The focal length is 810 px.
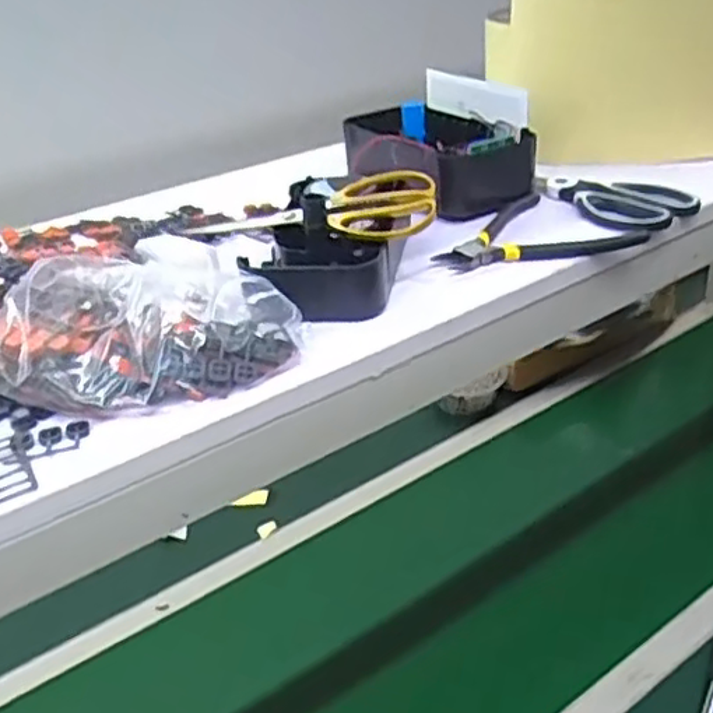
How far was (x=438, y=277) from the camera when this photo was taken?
562 mm

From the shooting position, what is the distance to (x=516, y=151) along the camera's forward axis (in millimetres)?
641

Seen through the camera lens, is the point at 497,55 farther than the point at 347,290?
Yes

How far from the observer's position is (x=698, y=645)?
845mm

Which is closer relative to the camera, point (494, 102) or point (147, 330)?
point (147, 330)

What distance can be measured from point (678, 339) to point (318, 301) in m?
1.110

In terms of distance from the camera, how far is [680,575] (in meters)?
1.041

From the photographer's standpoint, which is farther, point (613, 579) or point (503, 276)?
point (613, 579)

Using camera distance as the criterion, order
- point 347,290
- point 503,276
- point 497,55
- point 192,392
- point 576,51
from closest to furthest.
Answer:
point 192,392
point 347,290
point 503,276
point 576,51
point 497,55

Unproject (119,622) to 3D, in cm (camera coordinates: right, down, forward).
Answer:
(-28.4, 32.0, 97.3)

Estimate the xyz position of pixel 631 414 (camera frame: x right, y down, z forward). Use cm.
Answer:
(49.8, 10.5, 144.5)

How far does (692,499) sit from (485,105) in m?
0.684

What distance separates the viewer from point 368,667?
944 millimetres

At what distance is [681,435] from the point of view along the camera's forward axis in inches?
45.74

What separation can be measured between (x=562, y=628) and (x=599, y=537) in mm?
136

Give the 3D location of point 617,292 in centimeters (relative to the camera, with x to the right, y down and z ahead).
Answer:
(19.6, -4.8, 60.4)

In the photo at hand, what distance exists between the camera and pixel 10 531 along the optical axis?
1.276 ft

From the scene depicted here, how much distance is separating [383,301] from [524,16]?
42.0 centimetres

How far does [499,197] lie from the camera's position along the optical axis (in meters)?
0.661

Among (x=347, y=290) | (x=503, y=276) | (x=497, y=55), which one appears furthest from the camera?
(x=497, y=55)

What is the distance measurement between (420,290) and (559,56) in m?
0.424

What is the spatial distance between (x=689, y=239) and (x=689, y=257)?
1.9 centimetres

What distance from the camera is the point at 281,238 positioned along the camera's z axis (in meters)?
0.552
